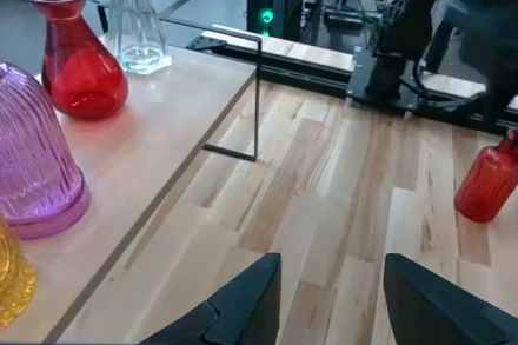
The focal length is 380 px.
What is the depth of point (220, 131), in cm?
59.6
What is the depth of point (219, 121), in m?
0.383
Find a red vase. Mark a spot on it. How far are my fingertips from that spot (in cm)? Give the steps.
Where the fingertips would meet: at (339, 271), depth ≈ 11.0 cm
Red vase: at (498, 167), depth ≈ 46.2 cm
Ahead = object depth − fingertip depth = 46.2 − 11.0 = 35.2 cm
Right of the fingertips ≈ 22.7 cm
Down from the fingertips ≈ -6.4 cm
Distance = √(ahead² + right² + down²) = √(35.2² + 22.7² + (-6.4)²) = 42.4 cm
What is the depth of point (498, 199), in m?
0.489
